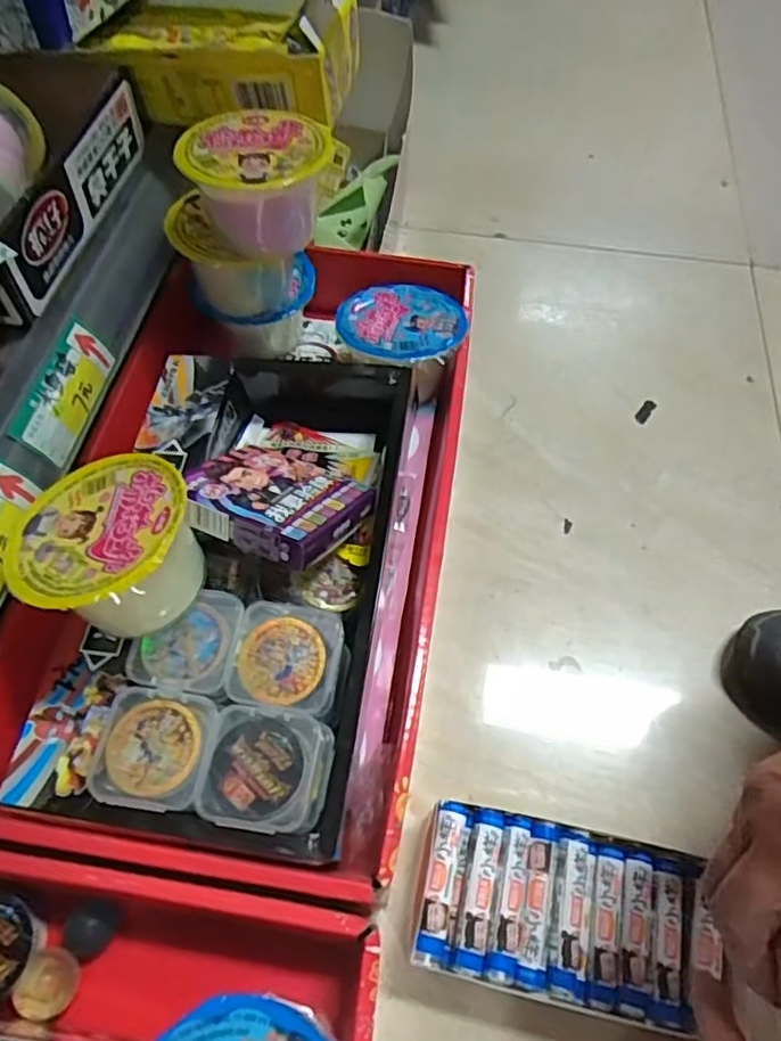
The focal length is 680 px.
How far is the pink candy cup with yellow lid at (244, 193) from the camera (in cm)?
44.0
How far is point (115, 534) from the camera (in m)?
0.326
